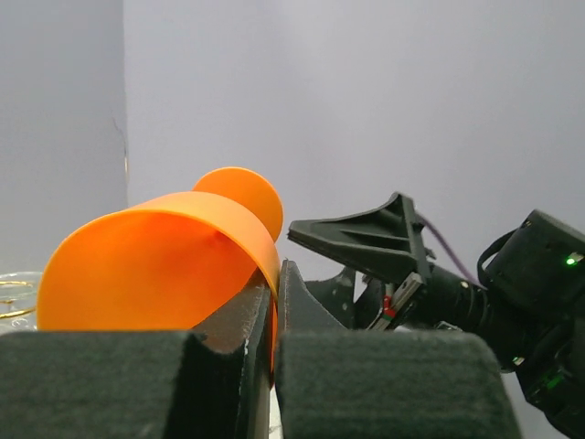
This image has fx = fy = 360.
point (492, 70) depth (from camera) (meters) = 0.490
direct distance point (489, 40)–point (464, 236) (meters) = 0.283
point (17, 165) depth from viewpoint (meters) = 0.622
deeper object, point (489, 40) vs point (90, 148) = point (90, 148)
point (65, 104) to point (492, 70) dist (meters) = 0.731
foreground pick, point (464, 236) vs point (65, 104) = point (464, 236)
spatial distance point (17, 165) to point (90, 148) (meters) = 0.145
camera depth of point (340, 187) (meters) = 0.633
